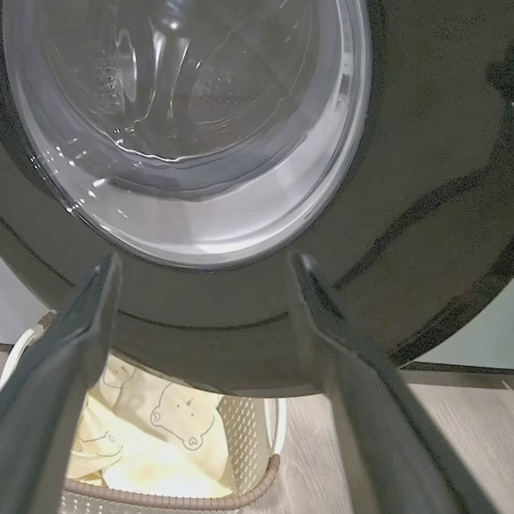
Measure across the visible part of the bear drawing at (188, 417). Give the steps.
True span ≈ 6.7 cm
Edges: (159, 400), (208, 429)
Span in pixels = √((208 - 159)² + (429 - 400)²) = 57 px
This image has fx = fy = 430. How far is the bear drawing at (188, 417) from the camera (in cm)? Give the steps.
Distance = focal length · true span / span in pixels = 430 · 6.7 / 57 = 50.5 cm
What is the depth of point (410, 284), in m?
0.234
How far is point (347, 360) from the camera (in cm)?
7.0
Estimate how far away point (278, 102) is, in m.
0.449
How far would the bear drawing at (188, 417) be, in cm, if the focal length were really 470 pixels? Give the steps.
Distance = focal length · true span / span in pixels = 470 · 6.7 / 57 = 55.2 cm
